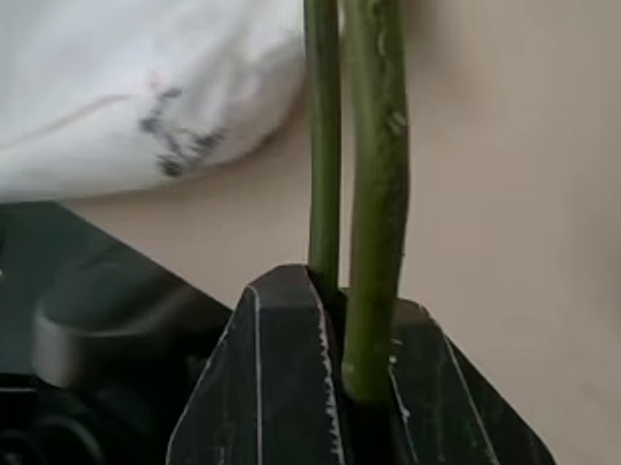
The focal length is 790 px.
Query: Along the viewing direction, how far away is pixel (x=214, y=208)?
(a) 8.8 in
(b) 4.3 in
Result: a
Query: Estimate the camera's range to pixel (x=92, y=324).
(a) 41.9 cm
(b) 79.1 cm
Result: a
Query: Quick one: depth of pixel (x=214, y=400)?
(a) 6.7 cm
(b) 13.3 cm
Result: a
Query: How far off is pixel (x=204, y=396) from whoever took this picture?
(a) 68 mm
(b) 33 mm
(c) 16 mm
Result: a
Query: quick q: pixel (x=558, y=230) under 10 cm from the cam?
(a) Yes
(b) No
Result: b
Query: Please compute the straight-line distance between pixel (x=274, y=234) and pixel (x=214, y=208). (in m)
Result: 0.025 m
